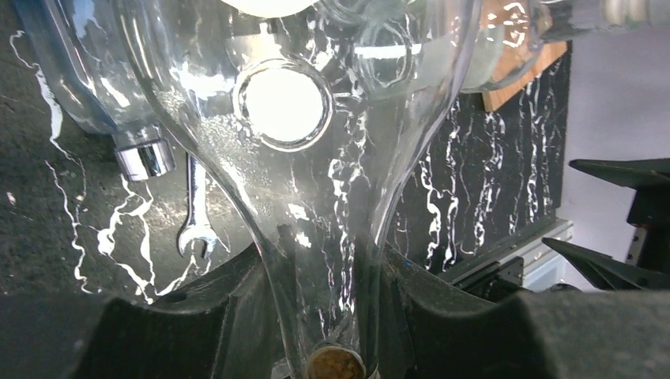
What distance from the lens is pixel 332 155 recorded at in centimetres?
9.4

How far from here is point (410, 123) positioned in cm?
9.6

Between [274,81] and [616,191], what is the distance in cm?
77.9

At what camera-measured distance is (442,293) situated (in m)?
0.076

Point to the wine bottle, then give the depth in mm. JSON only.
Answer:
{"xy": [300, 159], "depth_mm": 93}

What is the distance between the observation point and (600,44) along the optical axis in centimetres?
58.9

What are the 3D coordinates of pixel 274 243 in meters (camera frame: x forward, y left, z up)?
(0.098, 0.016, -0.015)

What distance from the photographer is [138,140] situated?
8.39 inches

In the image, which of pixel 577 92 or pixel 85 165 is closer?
pixel 85 165

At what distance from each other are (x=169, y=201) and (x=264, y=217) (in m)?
0.217

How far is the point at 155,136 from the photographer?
0.221m

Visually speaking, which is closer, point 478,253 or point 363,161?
point 363,161

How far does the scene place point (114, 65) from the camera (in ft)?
0.594

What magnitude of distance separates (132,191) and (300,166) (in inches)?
8.84

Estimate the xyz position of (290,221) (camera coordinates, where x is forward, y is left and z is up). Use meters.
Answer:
(0.097, 0.011, -0.008)

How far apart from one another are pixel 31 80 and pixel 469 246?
21.38 inches

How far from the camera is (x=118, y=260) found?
26.8 centimetres

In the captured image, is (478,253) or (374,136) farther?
(478,253)
